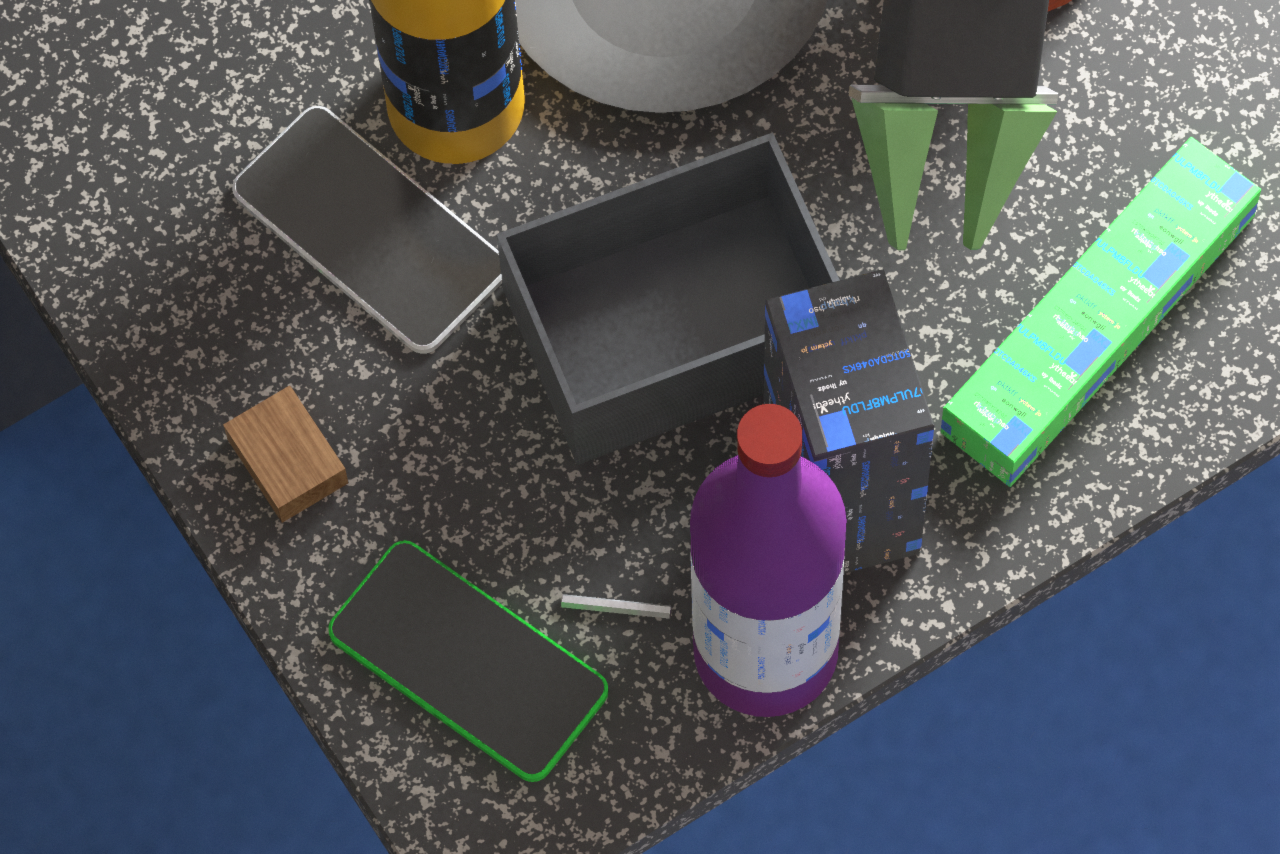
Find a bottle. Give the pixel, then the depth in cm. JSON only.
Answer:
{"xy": [767, 571], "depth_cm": 217.0}

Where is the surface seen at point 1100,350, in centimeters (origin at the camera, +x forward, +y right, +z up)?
(238.8, 24.3, 4.0)

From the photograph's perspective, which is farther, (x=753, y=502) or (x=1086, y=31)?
(x=1086, y=31)

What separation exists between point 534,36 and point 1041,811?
1007mm

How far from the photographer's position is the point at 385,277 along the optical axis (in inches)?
96.18

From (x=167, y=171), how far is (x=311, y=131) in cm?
8.2

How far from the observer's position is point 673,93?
2473mm

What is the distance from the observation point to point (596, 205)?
7.829 feet

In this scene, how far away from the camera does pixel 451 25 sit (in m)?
2.324

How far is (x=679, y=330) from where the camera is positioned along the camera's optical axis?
7.984 ft

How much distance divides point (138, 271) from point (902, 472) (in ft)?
1.507

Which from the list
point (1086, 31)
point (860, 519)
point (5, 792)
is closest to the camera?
point (860, 519)

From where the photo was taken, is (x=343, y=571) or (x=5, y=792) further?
(x=5, y=792)

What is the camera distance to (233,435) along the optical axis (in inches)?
94.32

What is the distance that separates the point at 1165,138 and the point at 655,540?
0.364 metres

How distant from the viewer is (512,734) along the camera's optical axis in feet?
7.692

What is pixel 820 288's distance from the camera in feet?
7.370

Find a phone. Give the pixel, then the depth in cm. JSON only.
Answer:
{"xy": [468, 660], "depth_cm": 236.0}

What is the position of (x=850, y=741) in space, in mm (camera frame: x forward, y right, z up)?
(3314, 154, -231)
